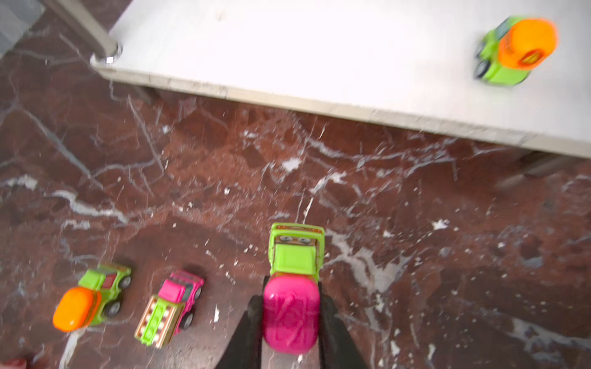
the spot at 464,105 vs the pink-and-green toy car located at 295,255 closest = The pink-and-green toy car located at 295,255.
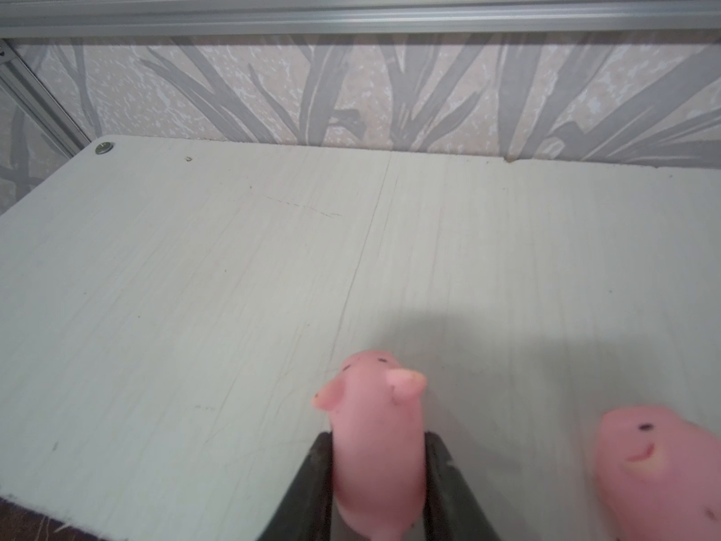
the pig located at 374,459 vs the spot at 230,91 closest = The pig located at 374,459.
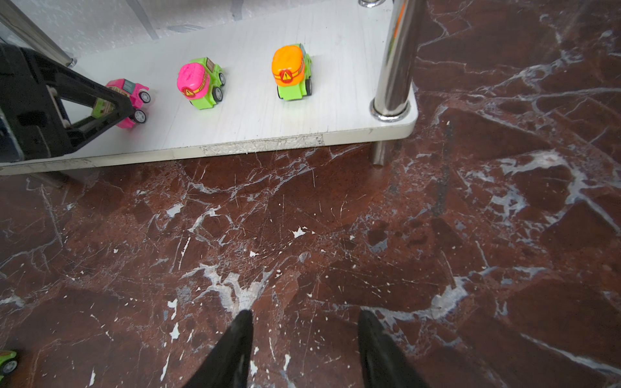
the orange-and-green car located at 290,72 vs the hot-pink toy car located at 131,97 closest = The orange-and-green car.
